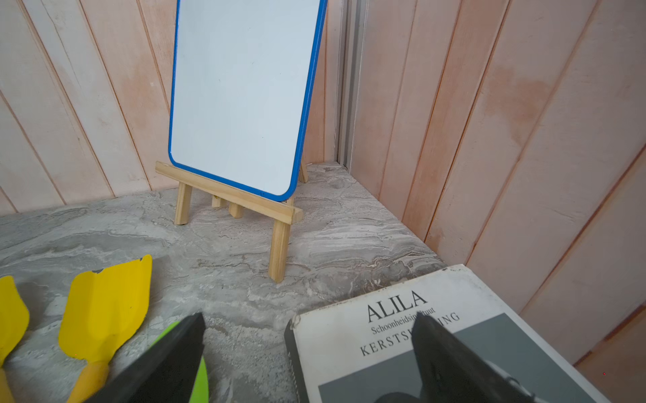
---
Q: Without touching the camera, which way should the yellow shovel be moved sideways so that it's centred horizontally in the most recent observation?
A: right
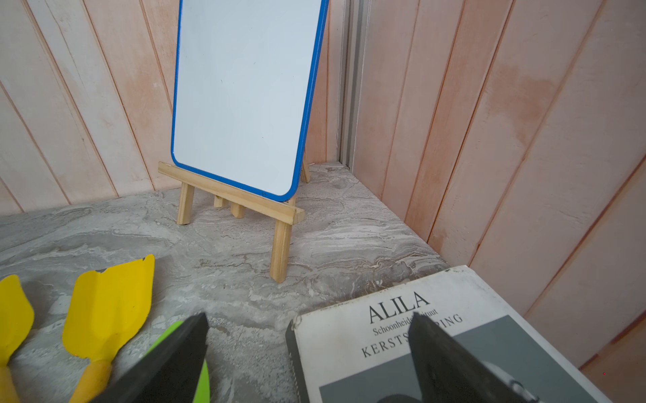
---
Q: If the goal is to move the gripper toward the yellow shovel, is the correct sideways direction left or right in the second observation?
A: left
